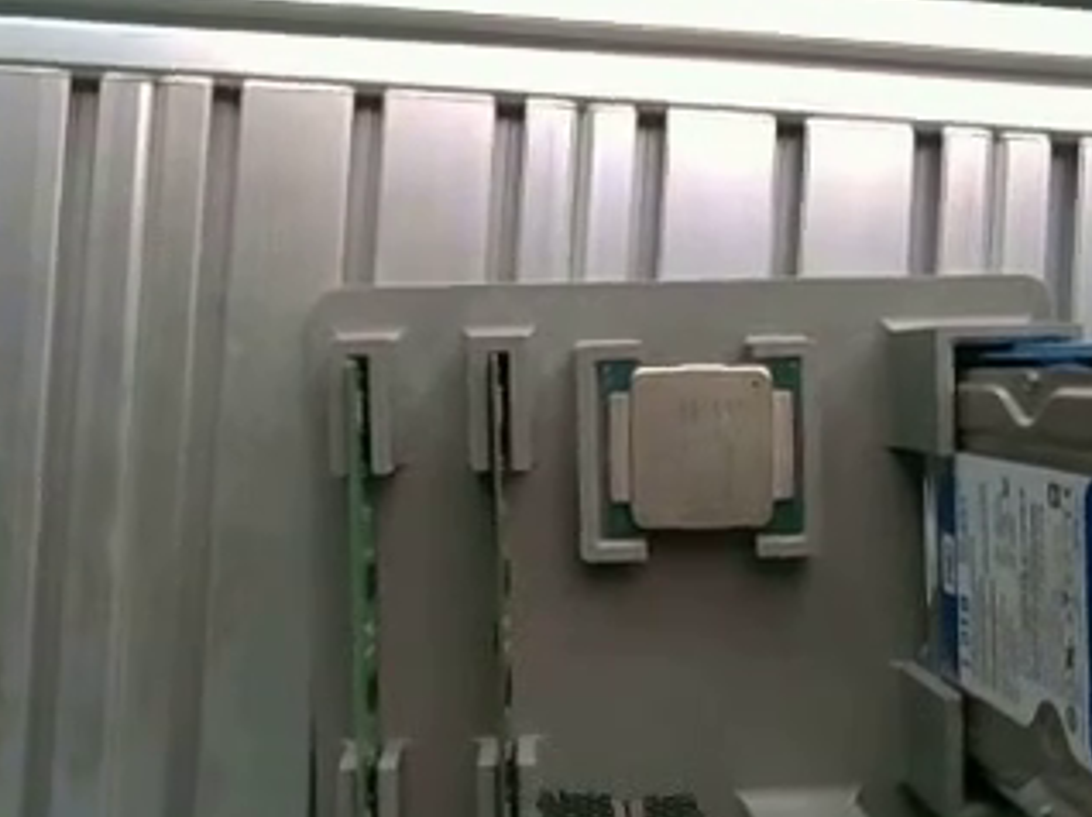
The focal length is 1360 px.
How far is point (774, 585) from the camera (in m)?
0.373
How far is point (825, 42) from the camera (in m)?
0.388
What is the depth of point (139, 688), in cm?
37.2
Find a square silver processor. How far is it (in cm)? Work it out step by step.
Position in the image: (702, 451)
Edges: (616, 447), (781, 447)
Size in the image = 781 - 616 = 165 px
Physical size: about 4.4 cm
Depth = focal length * physical size / size in the image = 1360 * 4.4 / 165 = 36.3 cm
